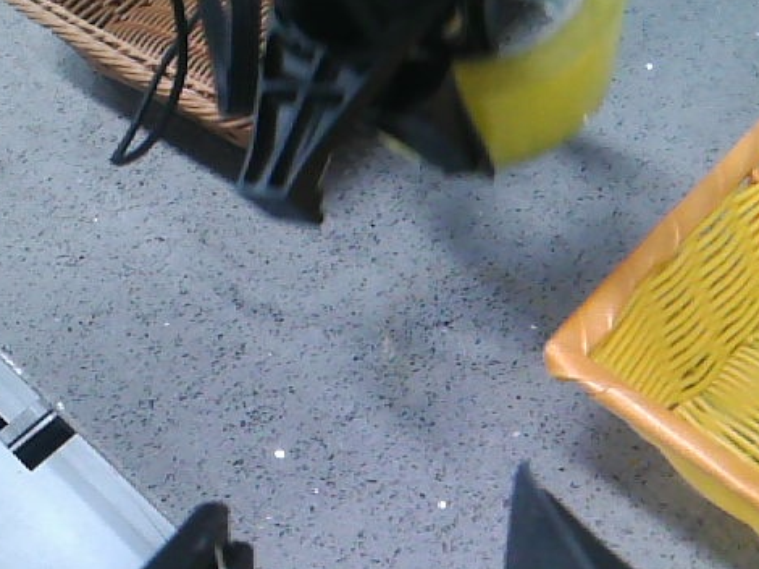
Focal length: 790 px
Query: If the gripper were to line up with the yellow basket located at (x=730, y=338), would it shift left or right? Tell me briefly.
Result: Right, no doubt.
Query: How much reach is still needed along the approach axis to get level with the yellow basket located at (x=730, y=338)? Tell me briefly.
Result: 21.3 cm.
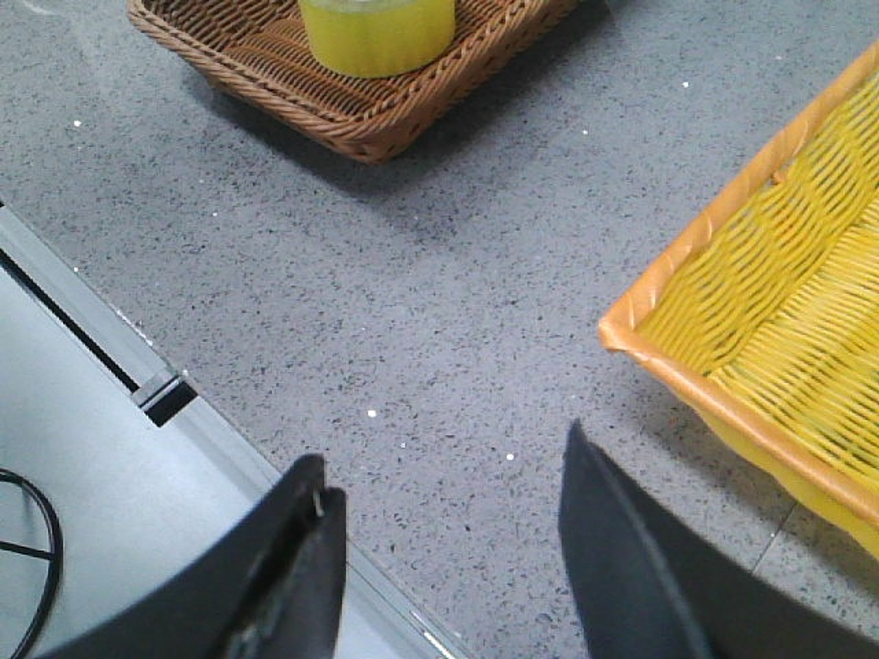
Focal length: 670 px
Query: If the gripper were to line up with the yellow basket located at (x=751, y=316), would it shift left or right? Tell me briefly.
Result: Right, no doubt.
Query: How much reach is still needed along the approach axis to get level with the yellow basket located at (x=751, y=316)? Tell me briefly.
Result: 21.1 cm.
